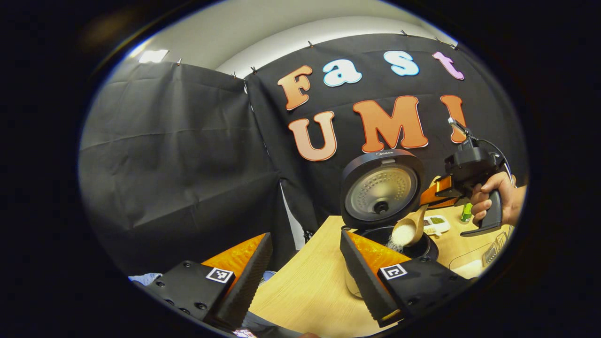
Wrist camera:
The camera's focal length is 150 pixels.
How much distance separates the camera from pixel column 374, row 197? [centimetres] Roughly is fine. About 35 cm.
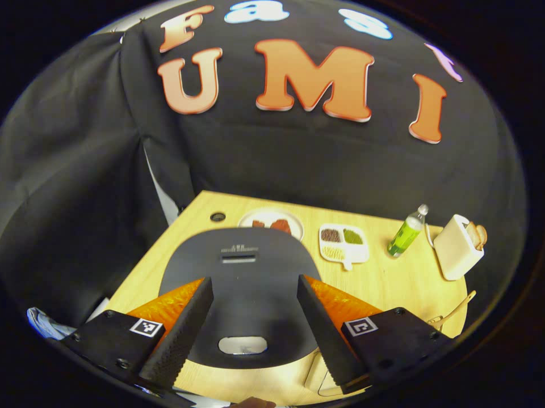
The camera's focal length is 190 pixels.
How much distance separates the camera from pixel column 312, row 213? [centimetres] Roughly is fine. About 67 cm.
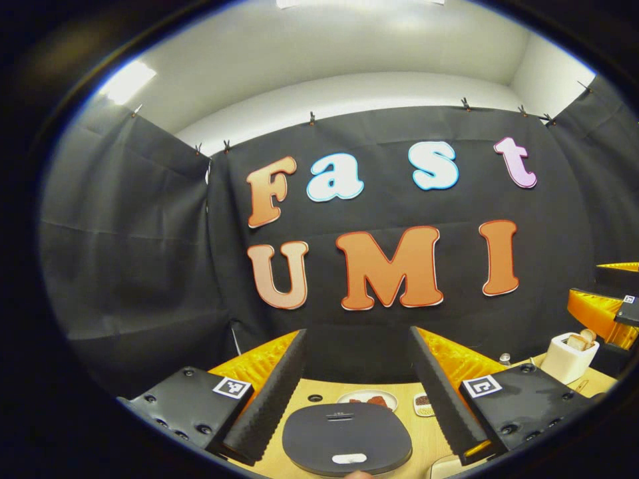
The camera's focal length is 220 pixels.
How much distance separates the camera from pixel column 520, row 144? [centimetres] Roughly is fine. About 47 cm.
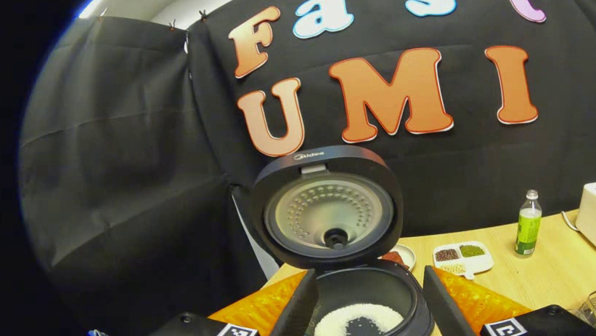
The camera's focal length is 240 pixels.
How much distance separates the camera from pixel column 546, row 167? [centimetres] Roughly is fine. About 40 cm.
